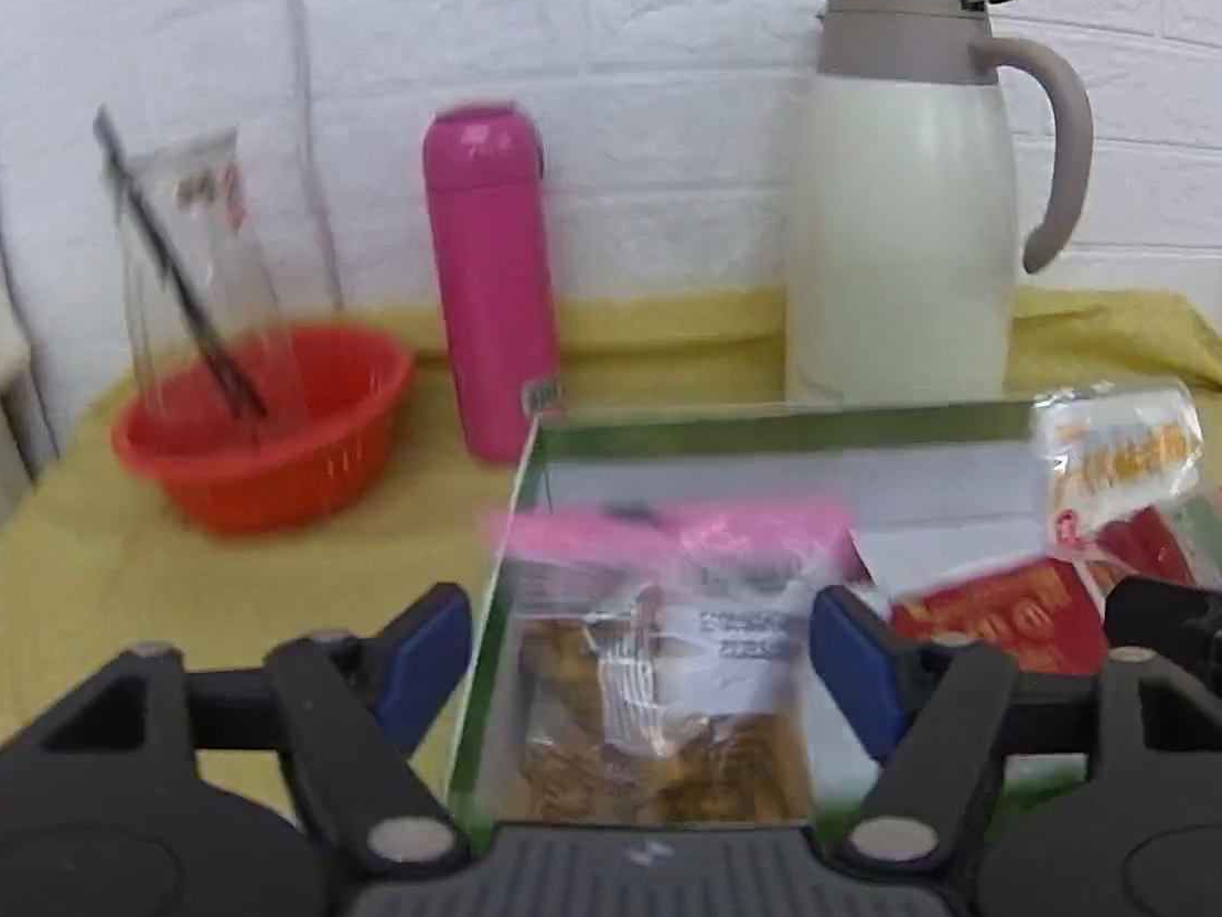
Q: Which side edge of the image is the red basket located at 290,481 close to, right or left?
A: Left.
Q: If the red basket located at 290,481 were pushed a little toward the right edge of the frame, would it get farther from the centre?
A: No.
